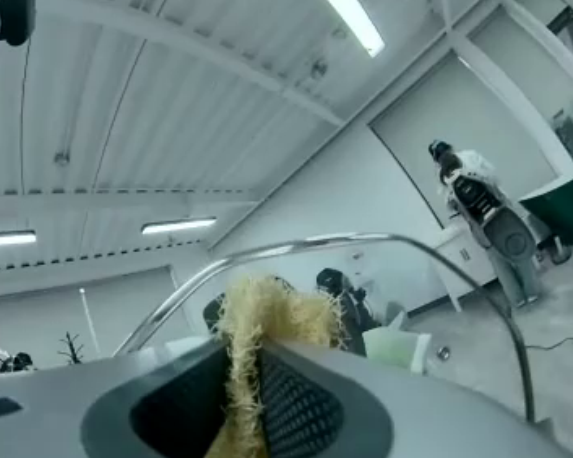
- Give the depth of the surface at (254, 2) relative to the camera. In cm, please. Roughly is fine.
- 136 centimeters
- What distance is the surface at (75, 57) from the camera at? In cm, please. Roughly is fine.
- 100 centimeters
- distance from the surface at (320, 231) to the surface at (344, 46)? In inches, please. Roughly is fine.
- 99 inches
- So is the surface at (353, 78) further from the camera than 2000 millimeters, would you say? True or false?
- true
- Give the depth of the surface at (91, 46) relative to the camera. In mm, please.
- 1011 millimeters
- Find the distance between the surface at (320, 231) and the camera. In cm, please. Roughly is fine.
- 381 centimeters
